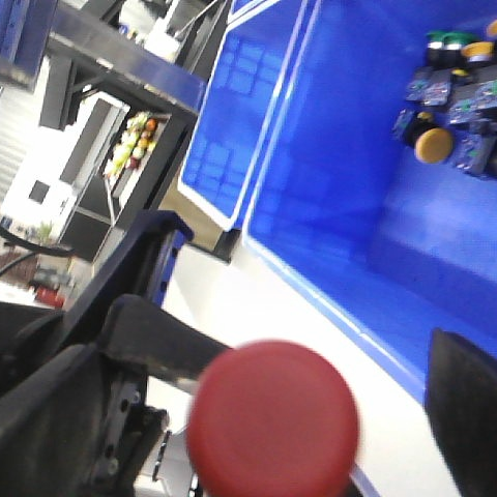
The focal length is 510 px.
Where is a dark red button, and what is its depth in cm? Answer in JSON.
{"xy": [273, 424], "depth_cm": 10.5}
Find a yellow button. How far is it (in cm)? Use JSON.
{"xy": [435, 144], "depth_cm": 53.0}
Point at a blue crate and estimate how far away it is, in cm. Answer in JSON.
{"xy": [405, 247], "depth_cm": 56.2}
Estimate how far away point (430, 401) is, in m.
0.114
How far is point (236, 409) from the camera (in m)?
0.108
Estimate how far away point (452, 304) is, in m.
0.479
